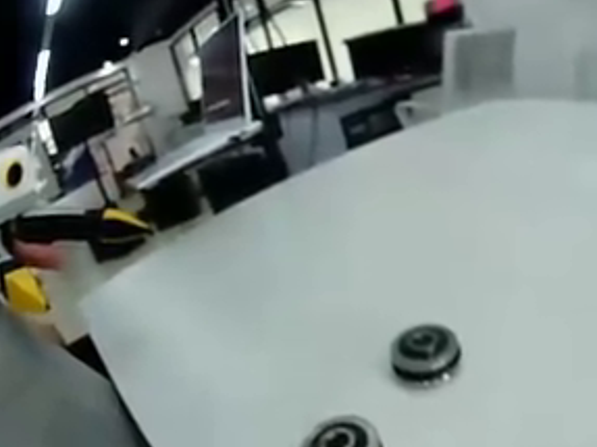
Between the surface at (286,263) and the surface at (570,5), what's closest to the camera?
The surface at (286,263).

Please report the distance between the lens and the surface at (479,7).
2170mm.

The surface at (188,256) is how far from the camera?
609mm.

